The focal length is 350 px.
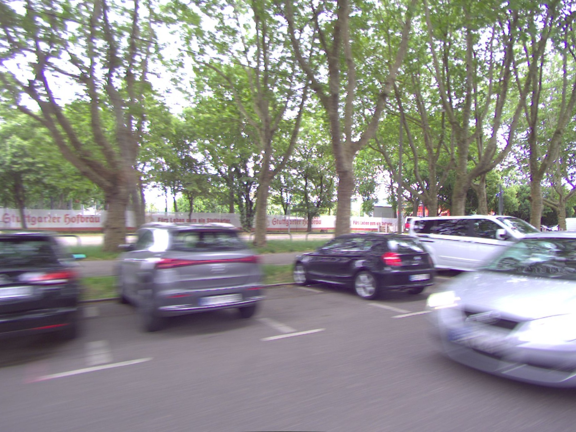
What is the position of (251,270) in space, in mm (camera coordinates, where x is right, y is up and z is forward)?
(-562, -823, 5527)

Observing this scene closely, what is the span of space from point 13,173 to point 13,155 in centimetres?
411

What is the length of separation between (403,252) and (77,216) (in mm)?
35967

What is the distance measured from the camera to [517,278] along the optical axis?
4140mm

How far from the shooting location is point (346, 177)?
1301 centimetres

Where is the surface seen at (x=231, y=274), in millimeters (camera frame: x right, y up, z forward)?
(-839, -841, 5286)

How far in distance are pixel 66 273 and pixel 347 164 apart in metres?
10.1

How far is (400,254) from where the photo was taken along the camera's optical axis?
7.42 metres

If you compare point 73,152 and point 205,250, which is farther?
point 73,152

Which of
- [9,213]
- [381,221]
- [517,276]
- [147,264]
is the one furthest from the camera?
[381,221]

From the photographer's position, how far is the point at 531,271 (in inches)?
169

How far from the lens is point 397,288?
27.9ft

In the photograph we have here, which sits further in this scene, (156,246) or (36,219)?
(36,219)

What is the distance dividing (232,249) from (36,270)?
2.43m

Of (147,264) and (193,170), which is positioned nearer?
(147,264)

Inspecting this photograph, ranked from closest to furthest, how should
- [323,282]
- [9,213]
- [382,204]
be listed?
[323,282] < [9,213] < [382,204]

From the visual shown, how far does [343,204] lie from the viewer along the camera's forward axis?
1313cm

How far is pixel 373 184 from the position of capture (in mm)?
64299

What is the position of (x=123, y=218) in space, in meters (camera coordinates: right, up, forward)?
(-7.40, -0.10, 15.96)

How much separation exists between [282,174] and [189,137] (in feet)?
56.5

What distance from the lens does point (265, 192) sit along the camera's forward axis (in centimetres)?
1945

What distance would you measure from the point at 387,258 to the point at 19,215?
35.0 meters

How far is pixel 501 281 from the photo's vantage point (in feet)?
13.8
